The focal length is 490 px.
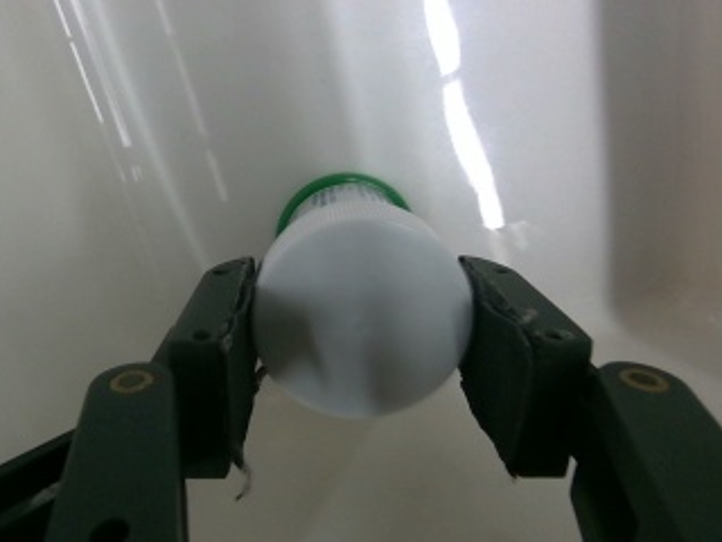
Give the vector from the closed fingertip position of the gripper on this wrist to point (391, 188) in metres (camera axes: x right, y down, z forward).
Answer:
(0.009, -0.029, 0.022)

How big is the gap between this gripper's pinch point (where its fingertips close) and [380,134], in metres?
0.047

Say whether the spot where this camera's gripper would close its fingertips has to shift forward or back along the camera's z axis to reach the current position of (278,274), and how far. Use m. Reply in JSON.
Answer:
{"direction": "back", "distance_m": 0.030}

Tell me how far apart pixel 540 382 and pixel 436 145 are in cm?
7.7

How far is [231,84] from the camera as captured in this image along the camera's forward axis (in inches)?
4.87

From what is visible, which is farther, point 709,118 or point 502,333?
point 709,118

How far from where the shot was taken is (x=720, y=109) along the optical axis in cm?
13.3

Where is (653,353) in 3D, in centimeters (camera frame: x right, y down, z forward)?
(9.0, 2.6, 16.0)

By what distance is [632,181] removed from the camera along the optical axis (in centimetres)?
13.9

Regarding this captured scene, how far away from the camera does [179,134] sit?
0.127 m

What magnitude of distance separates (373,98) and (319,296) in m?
0.067

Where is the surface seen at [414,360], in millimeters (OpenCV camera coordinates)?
(9, 15, 86)

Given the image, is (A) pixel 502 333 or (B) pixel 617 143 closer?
(A) pixel 502 333

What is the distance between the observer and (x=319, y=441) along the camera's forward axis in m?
0.164

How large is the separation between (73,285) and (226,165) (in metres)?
0.060

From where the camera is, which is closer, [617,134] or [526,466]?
[526,466]

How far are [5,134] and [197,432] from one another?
10.6 centimetres

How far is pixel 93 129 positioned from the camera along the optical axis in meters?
0.125

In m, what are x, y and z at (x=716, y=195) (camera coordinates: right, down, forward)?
(0.096, -0.020, 0.141)

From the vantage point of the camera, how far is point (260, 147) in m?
0.130

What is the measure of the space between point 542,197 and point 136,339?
127 mm

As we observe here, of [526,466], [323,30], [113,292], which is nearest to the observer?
[526,466]

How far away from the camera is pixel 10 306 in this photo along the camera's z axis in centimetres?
14.0

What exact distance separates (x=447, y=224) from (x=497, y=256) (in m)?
0.018

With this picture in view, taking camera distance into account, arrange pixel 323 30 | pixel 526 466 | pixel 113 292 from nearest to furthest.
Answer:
pixel 526 466, pixel 323 30, pixel 113 292

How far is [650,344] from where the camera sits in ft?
0.520

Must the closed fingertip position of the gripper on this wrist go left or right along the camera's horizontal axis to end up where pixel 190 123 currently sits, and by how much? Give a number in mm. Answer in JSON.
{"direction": "left", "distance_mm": 44}
